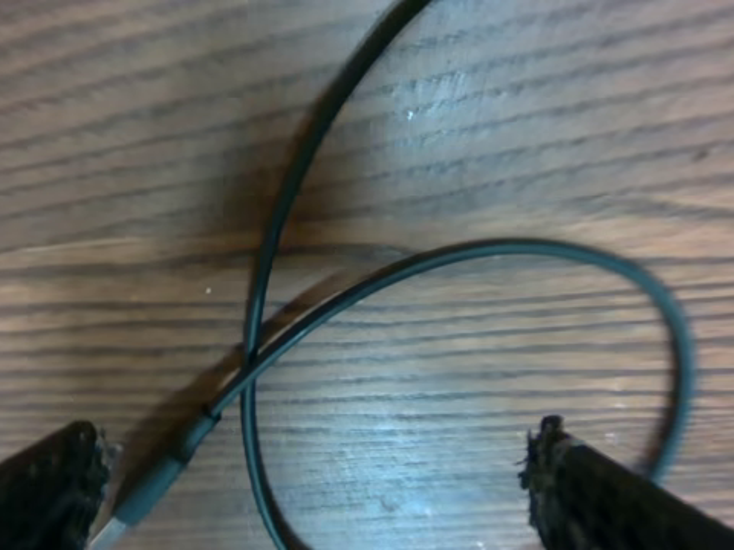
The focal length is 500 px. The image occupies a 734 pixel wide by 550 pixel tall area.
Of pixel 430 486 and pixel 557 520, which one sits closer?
pixel 557 520

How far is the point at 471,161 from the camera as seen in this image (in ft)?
0.384

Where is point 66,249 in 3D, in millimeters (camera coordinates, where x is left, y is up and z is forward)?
(74, 6, 115)

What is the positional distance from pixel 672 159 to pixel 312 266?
0.285 feet

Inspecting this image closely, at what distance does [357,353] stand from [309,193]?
4.2 cm

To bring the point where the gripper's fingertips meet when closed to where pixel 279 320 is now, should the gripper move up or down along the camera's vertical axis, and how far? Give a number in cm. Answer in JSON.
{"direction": "up", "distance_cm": 2.3}

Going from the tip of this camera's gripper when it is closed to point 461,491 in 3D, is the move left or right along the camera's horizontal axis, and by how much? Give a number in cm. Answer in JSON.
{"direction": "right", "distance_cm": 3.5}

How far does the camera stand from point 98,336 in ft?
0.399

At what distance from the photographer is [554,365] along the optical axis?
132 mm

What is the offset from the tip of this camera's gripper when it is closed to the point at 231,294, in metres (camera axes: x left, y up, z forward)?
(0.024, 0.029, 0.026)

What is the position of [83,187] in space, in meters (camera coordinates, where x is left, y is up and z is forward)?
(0.067, 0.021, 0.112)

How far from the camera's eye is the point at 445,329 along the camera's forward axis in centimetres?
12.7

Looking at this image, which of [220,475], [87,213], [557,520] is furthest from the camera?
[220,475]

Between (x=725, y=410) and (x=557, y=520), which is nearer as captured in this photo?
(x=557, y=520)

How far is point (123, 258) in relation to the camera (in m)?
0.117

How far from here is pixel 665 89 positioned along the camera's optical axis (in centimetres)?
11.6

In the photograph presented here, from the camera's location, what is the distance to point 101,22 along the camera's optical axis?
0.103 meters

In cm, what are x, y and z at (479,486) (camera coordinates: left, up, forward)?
(-3.1, -5.9, 14.0)

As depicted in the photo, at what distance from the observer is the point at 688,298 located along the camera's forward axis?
130 mm

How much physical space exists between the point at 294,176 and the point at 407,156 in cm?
2.6

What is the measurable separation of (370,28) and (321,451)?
0.106 meters

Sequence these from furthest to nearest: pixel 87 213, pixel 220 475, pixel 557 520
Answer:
pixel 220 475 > pixel 87 213 > pixel 557 520

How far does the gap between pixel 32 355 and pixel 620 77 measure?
0.157 meters

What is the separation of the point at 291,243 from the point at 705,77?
0.100 metres

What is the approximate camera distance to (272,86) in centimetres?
10.9

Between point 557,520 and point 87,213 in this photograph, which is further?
point 87,213

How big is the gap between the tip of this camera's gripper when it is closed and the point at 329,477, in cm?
4.7
